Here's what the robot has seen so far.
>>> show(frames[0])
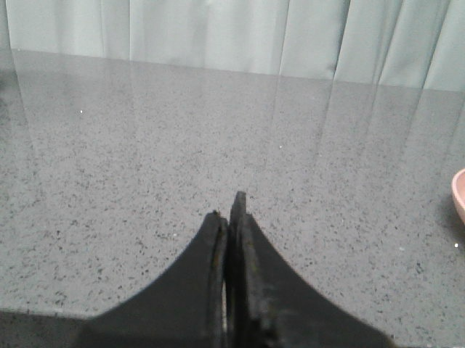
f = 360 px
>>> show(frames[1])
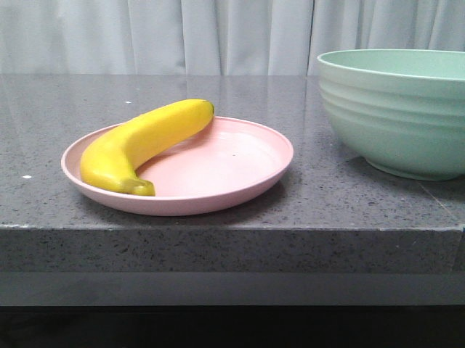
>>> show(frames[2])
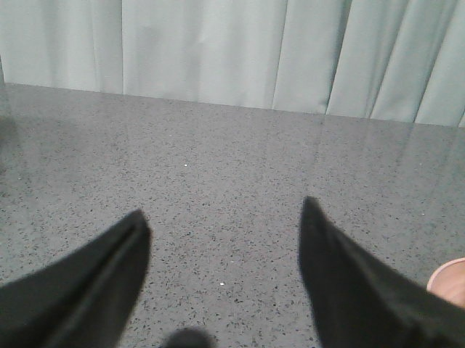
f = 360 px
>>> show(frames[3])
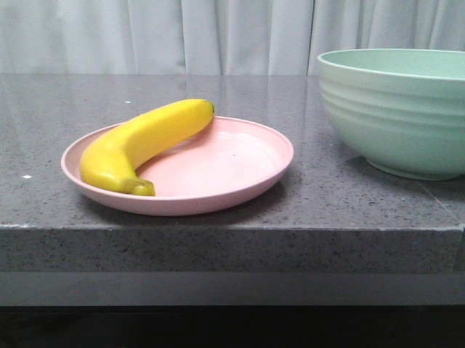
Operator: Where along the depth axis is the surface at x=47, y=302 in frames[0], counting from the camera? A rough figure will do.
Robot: Around 0.19 meters
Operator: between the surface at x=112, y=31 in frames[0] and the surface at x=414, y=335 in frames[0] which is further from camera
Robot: The surface at x=112, y=31 in frames[0]
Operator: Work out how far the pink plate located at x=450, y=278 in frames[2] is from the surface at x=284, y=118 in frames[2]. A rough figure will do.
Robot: Around 0.45 meters
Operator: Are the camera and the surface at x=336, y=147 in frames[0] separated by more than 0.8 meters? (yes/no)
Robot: No
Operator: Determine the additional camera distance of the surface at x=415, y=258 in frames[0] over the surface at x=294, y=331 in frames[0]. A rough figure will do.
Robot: Around 0.19 meters
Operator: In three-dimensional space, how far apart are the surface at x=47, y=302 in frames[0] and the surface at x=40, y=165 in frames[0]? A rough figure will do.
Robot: Around 0.17 meters
